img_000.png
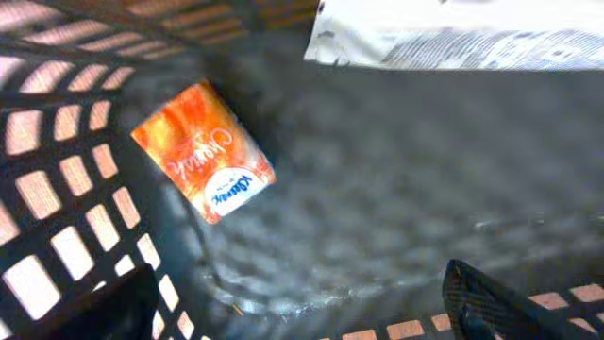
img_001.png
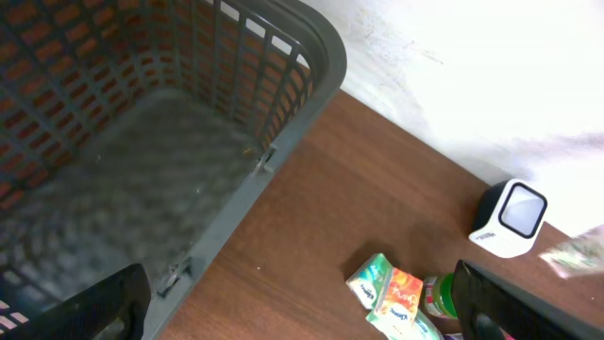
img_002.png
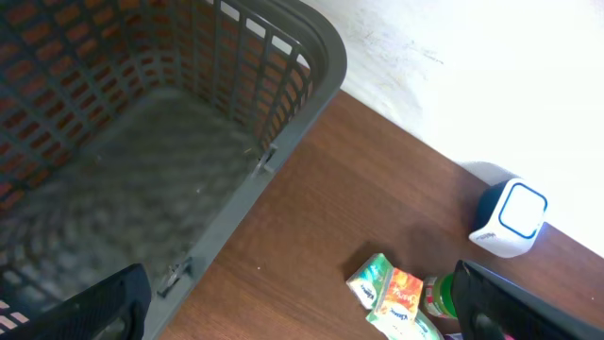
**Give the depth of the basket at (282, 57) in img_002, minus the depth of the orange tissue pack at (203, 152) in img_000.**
16.7 cm.

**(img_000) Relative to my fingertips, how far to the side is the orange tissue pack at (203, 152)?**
5.7 cm to the left.

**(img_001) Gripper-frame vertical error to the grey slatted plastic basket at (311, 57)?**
3.9 cm up.

